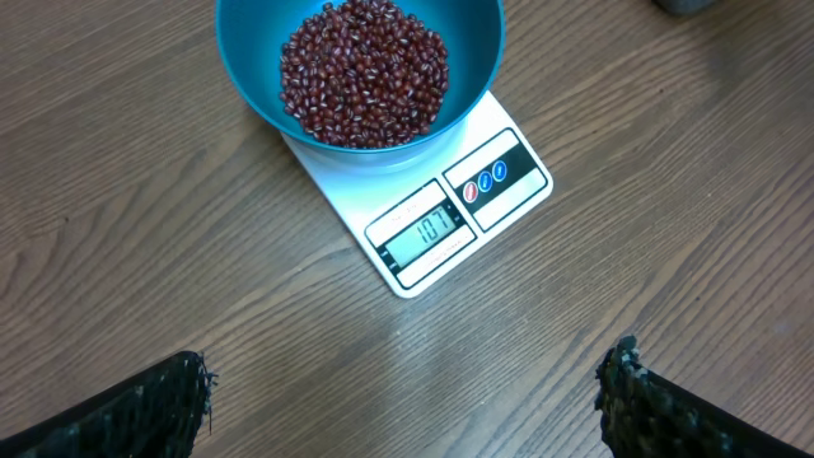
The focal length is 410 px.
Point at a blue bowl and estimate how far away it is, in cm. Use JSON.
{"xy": [256, 23], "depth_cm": 26.2}
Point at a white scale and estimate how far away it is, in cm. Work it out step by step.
Position in the image: (425, 201)
Edge pixels: (343, 220), (502, 107)
Size in the image = sqrt((502 - 343)**2 + (220 - 107)**2) = 195 px
Actual size ~ 15.0 cm
Distance = focal length * actual size / size in the image = 410 * 15.0 / 195 = 31.5 cm
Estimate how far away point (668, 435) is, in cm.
7.3
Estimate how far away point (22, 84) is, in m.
0.32
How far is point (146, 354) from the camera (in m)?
0.29
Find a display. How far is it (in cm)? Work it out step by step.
Position in the image: (420, 237)
Edge pixels: (393, 256), (449, 216)
Size in the image = sqrt((449 - 393)**2 + (256 - 216)**2) = 69 px
Actual size ~ 5.1 cm
Distance = focal length * actual size / size in the image = 410 * 5.1 / 69 = 30.3 cm
